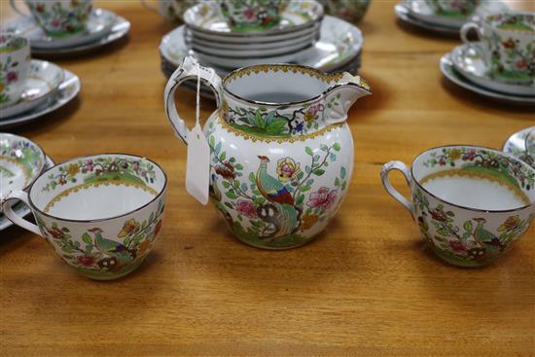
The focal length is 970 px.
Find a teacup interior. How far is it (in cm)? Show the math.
Pixel: (97, 187)
Endpoints: (30, 196), (164, 177)
Apparent size = √((164 - 30)² + (196 - 177)²) = 135 px
True size ≈ 9.9 cm
Depth = focal length · true size / apparent size = 970 · 9.9 / 135 = 71.1 cm
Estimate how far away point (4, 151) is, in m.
0.779
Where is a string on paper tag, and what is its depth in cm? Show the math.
Pixel: (198, 154)
Endpoints: (197, 63), (198, 200)
Apparent size = √((198 - 197)² + (200 - 63)²) = 137 px
True size ≈ 9.6 cm
Depth = focal length · true size / apparent size = 970 · 9.6 / 137 = 68.0 cm
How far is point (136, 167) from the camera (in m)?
0.709
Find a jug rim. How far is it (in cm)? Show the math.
Pixel: (286, 67)
Endpoints: (222, 81), (368, 85)
Apparent size = √((368 - 222)² + (85 - 81)²) = 146 px
True size ≈ 10.4 cm
Depth = focal length · true size / apparent size = 970 · 10.4 / 146 = 69.1 cm
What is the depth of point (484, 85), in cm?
92.3
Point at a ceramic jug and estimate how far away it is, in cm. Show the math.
Pixel: (275, 147)
Endpoints: (252, 67), (303, 242)
Apparent size = √((303 - 252)² + (242 - 67)²) = 182 px
True size ≈ 12.6 cm
Depth = focal length · true size / apparent size = 970 · 12.6 / 182 = 67.2 cm
